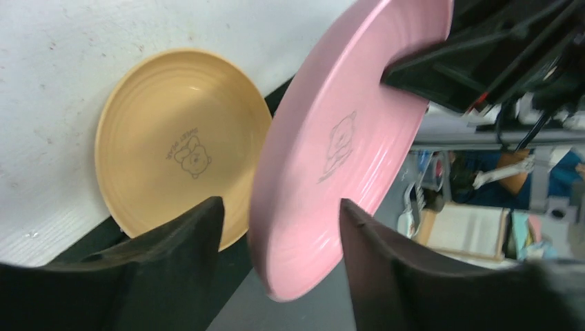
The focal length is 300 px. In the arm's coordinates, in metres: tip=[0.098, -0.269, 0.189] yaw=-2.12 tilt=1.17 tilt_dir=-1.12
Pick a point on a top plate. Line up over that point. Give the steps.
Top plate: at (185, 118)
Where the gripper would land: (131, 188)
Offset right in the picture ≈ 0.051 m
Offset up in the picture ≈ 0.068 m
Picture right, in the arm's axes = (cos(yaw), sin(yaw)) = (cos(-2.12), sin(-2.12)) = (-0.522, -0.853)
Picture up, in the arm's axes = (-sin(yaw), cos(yaw)) = (0.853, -0.522)
Move = offset right × picture right + offset up × picture up = 0.051 × (-0.522, -0.853) + 0.068 × (0.853, -0.522) = (0.031, -0.079) m
Target = tip + move = (0.098, -0.269) + (0.031, -0.079) = (0.129, -0.348) m
Distance to move = √(0.031² + (-0.079)²) = 0.085 m
Lined up to begin with (within 0.02 m)? 0.085 ≥ 0.02, so no
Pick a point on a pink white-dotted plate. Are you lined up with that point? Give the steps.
Pink white-dotted plate: at (346, 123)
Where the gripper would land: (131, 188)
Offset right in the picture ≈ 0.060 m
Offset up in the picture ≈ 0.047 m
Picture right, in the arm's axes = (cos(yaw), sin(yaw)) = (cos(-2.12), sin(-2.12)) = (-0.522, -0.853)
Picture up, in the arm's axes = (-sin(yaw), cos(yaw)) = (0.853, -0.522)
Move = offset right × picture right + offset up × picture up = 0.060 × (-0.522, -0.853) + 0.047 × (0.853, -0.522) = (0.009, -0.076) m
Target = tip + move = (0.098, -0.269) + (0.009, -0.076) = (0.107, -0.345) m
Distance to move = √(0.009² + (-0.076)²) = 0.077 m
Lined up (within 0.02 m)? 0.077 ≥ 0.02, so no
